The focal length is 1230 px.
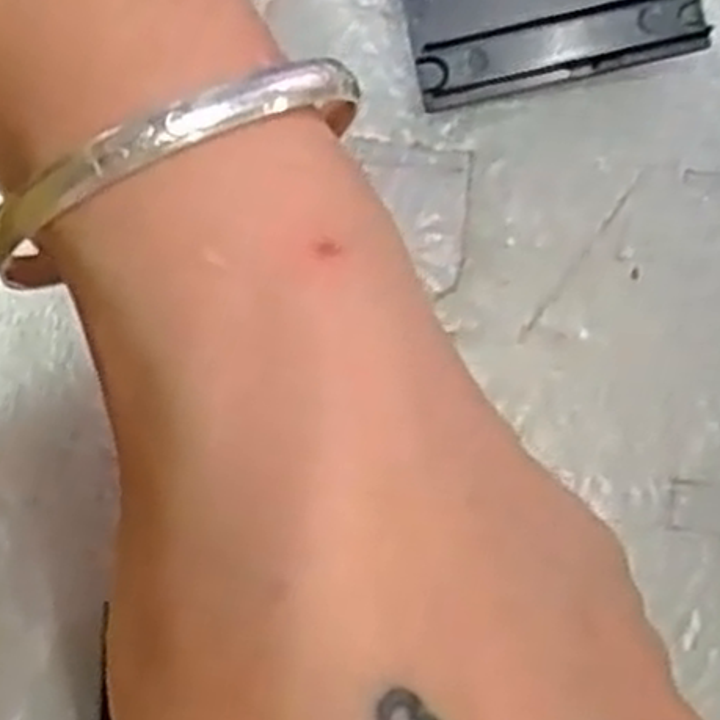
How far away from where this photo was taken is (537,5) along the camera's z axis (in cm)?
24.3

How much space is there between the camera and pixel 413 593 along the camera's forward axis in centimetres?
14.0

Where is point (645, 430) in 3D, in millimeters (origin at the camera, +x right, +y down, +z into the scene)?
(52, 13, 238)

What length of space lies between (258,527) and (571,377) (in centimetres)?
11.3

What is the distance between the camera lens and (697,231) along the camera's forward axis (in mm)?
247

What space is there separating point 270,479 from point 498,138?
0.411ft

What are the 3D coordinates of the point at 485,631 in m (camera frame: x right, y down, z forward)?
(0.014, 0.031, 0.145)

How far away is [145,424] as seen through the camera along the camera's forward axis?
14.3 cm

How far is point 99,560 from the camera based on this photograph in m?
0.217

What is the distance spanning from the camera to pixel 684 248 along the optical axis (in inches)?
9.69

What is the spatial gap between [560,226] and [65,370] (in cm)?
9.9

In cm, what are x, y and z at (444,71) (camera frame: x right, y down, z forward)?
(1.6, -5.6, 24.3)

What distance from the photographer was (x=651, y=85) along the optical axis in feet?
0.821

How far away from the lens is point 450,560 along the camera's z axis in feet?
0.473

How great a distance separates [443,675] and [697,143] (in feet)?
0.471

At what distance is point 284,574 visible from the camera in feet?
0.452

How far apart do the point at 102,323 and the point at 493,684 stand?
6.2cm

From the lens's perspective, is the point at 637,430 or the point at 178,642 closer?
the point at 178,642
